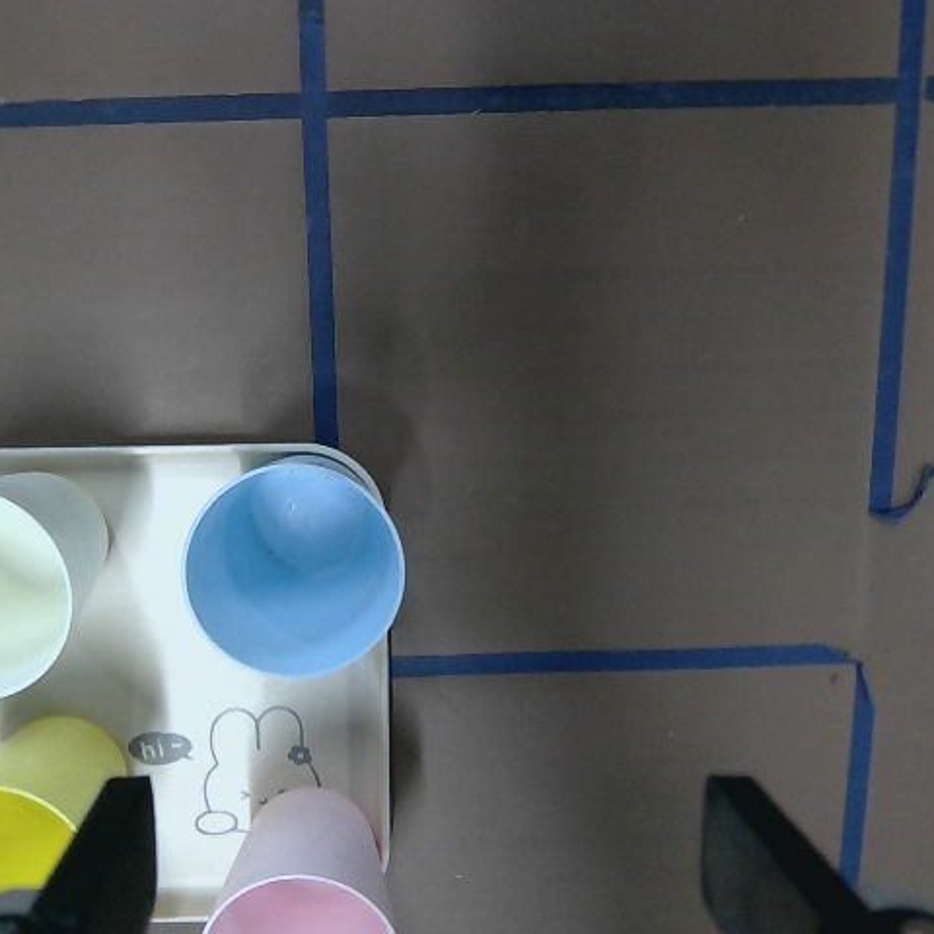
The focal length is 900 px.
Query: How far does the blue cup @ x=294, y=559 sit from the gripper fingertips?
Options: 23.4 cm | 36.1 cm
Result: 23.4 cm
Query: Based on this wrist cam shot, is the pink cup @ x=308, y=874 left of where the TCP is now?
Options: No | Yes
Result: Yes
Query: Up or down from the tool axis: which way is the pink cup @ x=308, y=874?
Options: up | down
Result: down
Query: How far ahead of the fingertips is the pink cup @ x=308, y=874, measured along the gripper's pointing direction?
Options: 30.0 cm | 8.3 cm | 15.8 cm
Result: 15.8 cm
